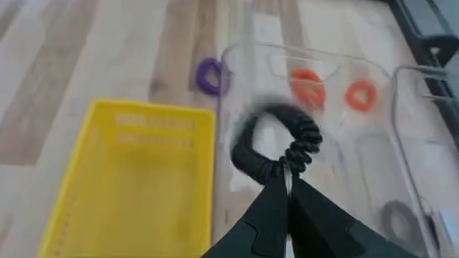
Would moving the purple keychain at (210, 63) rightward in the camera view bring it horizontally closer to the orange-red keychain at (360, 86)?
yes
Suppose a depth sensor's output is colored so far things are bright and near things are dark. Which of the purple keychain at (210, 63) or the black coil at (262, 168) shows up darker?
the black coil
If this image were rotated a full 360 degrees, on which side of the purple keychain at (210, 63) would the orange-red keychain at (360, 86) be, left or right?
right
If a depth cutoff kept only the closer of the black coil at (262, 168) and the orange-red keychain at (360, 86), would the black coil at (262, 168) be kept?
yes
